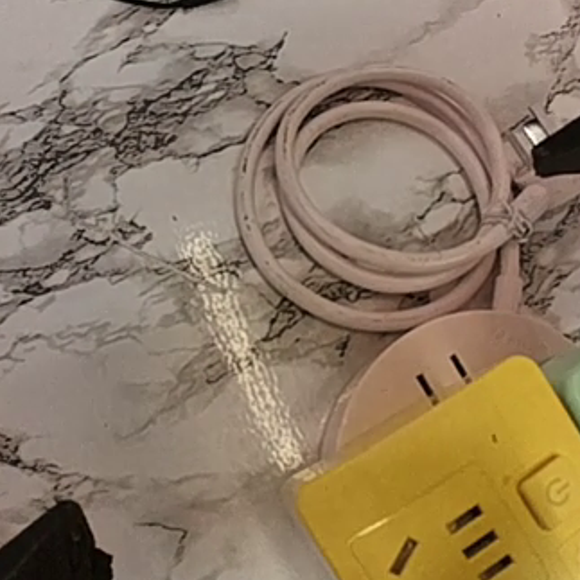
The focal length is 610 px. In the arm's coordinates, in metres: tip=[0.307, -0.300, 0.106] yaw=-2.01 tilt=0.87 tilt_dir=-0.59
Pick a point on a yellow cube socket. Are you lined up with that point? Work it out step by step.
Yellow cube socket: at (449, 527)
Where the gripper would land, going straight down: (329, 534)
Offset right in the image ≈ 0.024 m
Offset up in the image ≈ 0.000 m
Image right, in the arm's axes = (cos(yaw), sin(yaw)) = (cos(-2.01), sin(-2.01)) = (-0.425, -0.905)
Image up, in the arm's axes = (-sin(yaw), cos(yaw)) = (0.905, -0.425)
Move = offset right × image right + offset up × image up = 0.024 × (-0.425, -0.905) + 0.000 × (0.905, -0.425) = (-0.010, -0.022) m
Goal = tip + move = (0.307, -0.300) + (-0.010, -0.022) = (0.297, -0.322) m
Length of the move = √((-0.010)² + (-0.022)²) = 0.024 m
Lined up (within 0.02 m)? 0.024 ≥ 0.02, so no
